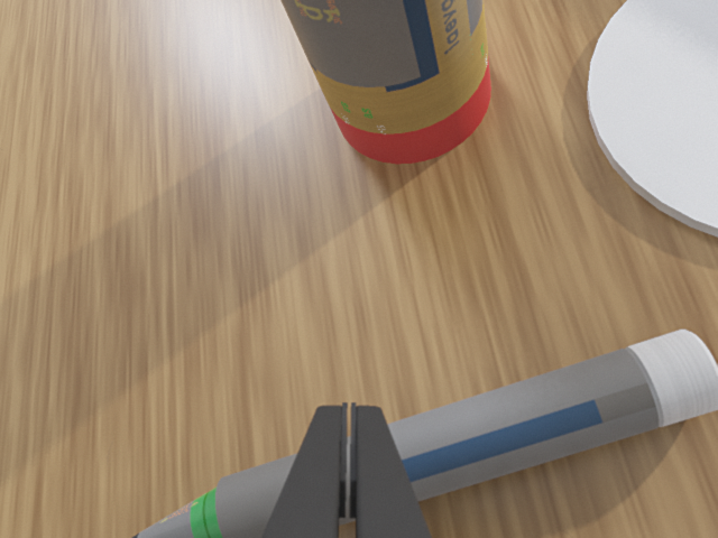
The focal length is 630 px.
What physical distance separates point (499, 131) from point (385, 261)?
51 mm

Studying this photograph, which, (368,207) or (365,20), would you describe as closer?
(365,20)

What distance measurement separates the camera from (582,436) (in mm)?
129

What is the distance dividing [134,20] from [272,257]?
12.5 cm

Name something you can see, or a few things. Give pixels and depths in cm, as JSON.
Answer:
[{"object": "marker", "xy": [494, 432], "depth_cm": 13.1}]

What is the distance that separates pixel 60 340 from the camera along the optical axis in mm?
189

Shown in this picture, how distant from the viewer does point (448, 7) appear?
0.459ft

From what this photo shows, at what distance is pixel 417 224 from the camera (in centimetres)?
17.5

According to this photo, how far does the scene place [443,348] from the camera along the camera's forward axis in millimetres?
159

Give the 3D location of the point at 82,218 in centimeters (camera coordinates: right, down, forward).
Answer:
(-9.1, -1.7, 20.7)

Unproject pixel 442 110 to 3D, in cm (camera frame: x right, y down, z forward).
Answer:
(2.2, -4.2, 16.6)

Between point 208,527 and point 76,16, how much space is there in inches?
8.23

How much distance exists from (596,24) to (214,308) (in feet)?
0.459

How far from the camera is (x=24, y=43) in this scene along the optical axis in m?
0.253

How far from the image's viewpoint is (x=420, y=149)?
178mm

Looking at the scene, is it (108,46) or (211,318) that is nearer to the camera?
(211,318)

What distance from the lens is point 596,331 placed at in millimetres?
152

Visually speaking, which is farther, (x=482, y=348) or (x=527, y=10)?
(x=527, y=10)
